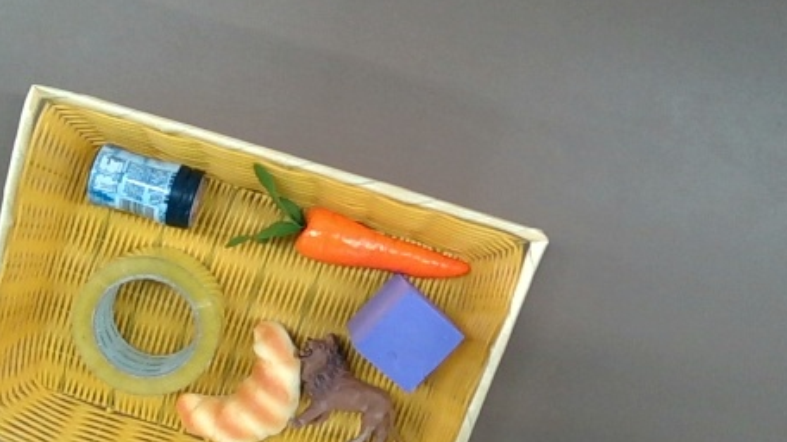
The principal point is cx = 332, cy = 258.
Relative to the camera, where is the tape? Axes are x right, y down, z forward; units are cm. Answer: (-15.7, 9.0, 52.7)
